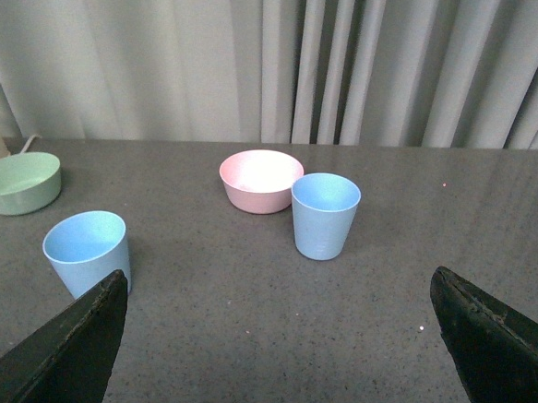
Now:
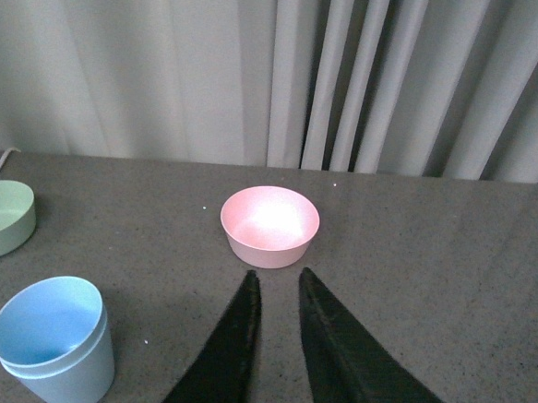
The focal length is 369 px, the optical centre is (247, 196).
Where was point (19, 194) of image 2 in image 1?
[47, 162]
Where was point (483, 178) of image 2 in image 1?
[454, 145]
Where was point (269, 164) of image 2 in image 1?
[263, 140]
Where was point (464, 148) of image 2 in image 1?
[435, 120]
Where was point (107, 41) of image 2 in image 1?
[120, 35]
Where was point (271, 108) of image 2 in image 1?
[262, 87]
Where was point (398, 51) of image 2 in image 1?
[367, 31]
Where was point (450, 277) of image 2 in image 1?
[418, 217]
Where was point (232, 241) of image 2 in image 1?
[229, 190]
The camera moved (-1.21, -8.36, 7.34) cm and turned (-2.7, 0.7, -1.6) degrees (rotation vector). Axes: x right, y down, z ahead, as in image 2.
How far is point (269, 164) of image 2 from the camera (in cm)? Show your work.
Same point in image 1: (263, 140)
Lens distortion: small
Corrected for the turn = (263, 140) rotated by (2.7, -0.7, 1.6) degrees = (260, 123)
Parallax in y = 123 - 164 = -41 px
Pixels from centre = 123 - 196 = -73 px
Depth = (focal length * move down - pixels from centre * move ahead) / parallax = (369 * (-8.36) - (-73) * 7.34) / (-41) = (-3084.84 - (-535.82)) / (-41) = -2549.02 / (-41) = 62.2 cm
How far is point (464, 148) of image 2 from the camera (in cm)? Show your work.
Same point in image 1: (435, 120)
Lens distortion: small
Corrected for the turn = (435, 120) rotated by (2.7, -0.7, 1.6) degrees = (434, 107)
Parallax in y = 107 - 148 = -41 px
Pixels from centre = 107 - 196 = -89 px
Depth = (focal length * move down - pixels from centre * move ahead) / parallax = (369 * (-8.36) - (-89) * 7.34) / (-41) = (-3084.84 - (-653.26)) / (-41) = -2431.58 / (-41) = 59.3 cm
